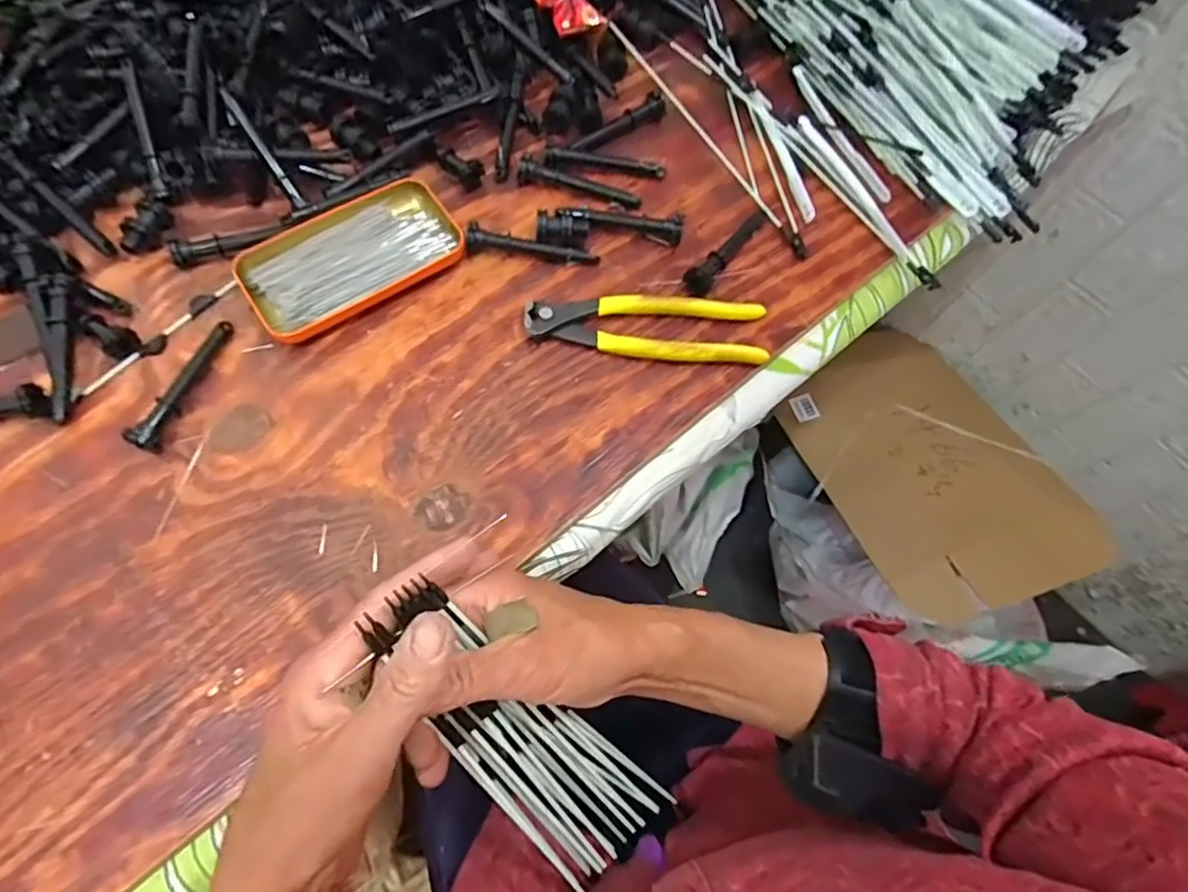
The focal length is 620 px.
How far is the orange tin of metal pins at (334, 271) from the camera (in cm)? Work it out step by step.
Edges: (251, 308), (446, 210)
True size parallel to the image plane ~ 15.0 cm
Size in pixels = sqrt((446 - 251)**2 + (308 - 210)**2) = 218 px
Distance from the camera = focal length * true size / size in pixels = 620 * 15.0 / 218 = 42.7 cm
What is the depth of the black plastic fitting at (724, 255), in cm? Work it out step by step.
Edges: (757, 210), (690, 294)
True size parallel to the image plane ~ 7.9 cm
Size in pixels = sqrt((757 - 690)**2 + (294 - 210)**2) = 107 px
Distance from the camera = focal length * true size / size in pixels = 620 * 7.9 / 107 = 45.8 cm
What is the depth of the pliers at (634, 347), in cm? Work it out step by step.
Edges: (526, 306), (765, 315)
True size parallel to the image plane ~ 16.4 cm
Size in pixels = sqrt((765 - 526)**2 + (315 - 306)**2) = 239 px
Distance from the camera = focal length * true size / size in pixels = 620 * 16.4 / 239 = 42.5 cm
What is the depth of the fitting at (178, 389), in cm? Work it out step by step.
Edges: (234, 327), (132, 445)
True size parallel to the image plane ~ 9.7 cm
Size in pixels = sqrt((234 - 132)**2 + (445 - 327)**2) = 156 px
Distance from the camera = focal length * true size / size in pixels = 620 * 9.7 / 156 = 38.6 cm
